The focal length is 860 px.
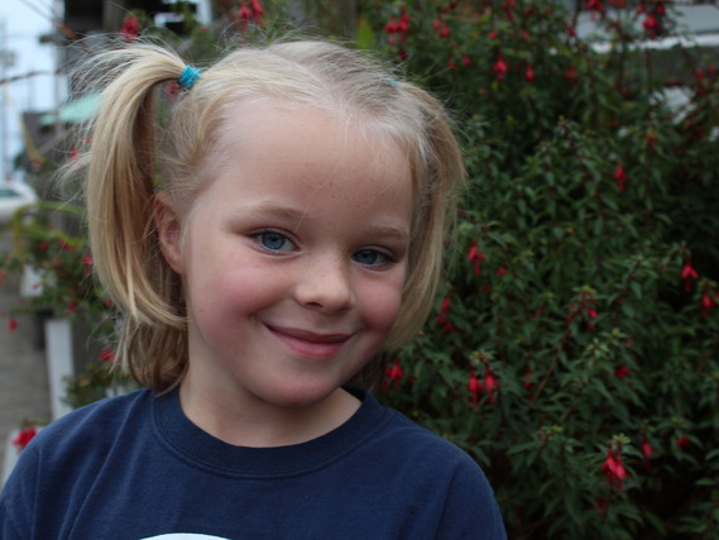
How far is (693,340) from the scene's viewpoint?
220 cm

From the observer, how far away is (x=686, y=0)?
3.29 metres

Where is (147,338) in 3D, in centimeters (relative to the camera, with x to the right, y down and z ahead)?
(-41, 13, 164)

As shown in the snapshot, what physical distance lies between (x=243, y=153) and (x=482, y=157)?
3.78 feet

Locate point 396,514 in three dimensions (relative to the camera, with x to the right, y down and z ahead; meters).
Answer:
(0.05, 0.35, 1.23)

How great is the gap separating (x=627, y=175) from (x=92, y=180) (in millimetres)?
1500

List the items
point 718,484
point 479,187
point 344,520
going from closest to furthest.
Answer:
1. point 344,520
2. point 718,484
3. point 479,187

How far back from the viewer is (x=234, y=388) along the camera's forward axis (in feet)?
4.56

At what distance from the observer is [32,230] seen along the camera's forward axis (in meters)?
3.62

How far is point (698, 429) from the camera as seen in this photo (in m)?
2.08

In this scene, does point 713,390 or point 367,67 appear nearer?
point 367,67

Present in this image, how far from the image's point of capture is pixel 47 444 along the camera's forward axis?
143 cm

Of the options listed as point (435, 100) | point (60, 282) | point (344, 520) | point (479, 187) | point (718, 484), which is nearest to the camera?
point (344, 520)

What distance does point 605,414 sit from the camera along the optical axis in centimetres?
192

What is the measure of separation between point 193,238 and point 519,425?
36.1 inches

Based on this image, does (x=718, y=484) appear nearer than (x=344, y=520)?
No

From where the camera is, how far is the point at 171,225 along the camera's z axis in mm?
1461

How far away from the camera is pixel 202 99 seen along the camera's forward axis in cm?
139

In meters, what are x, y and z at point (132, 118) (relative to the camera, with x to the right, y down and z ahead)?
(-0.39, -0.26, 1.48)

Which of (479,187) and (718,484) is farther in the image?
(479,187)

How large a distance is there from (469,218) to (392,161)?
0.87 meters

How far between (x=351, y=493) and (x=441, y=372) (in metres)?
0.66

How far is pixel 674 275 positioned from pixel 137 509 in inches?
58.7
